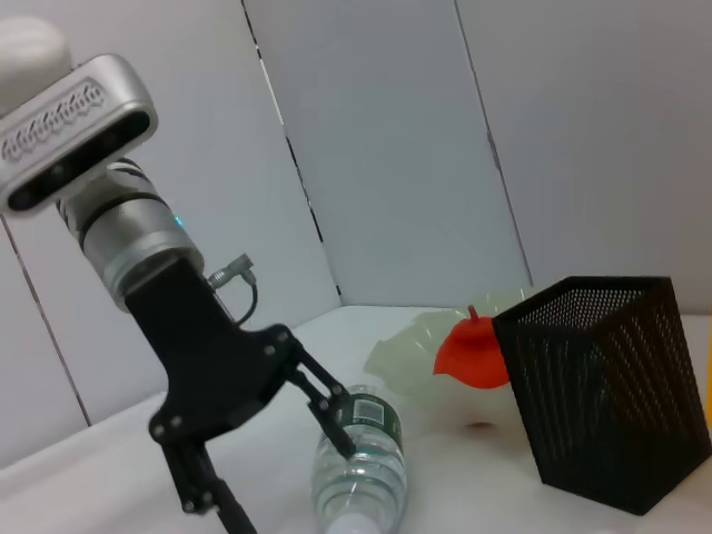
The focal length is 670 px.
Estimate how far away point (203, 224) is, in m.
0.96
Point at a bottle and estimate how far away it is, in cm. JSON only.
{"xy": [359, 492], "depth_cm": 41.0}
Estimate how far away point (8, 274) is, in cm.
83.2
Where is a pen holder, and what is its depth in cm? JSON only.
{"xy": [594, 347], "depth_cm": 34.2}
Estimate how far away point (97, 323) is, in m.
0.89
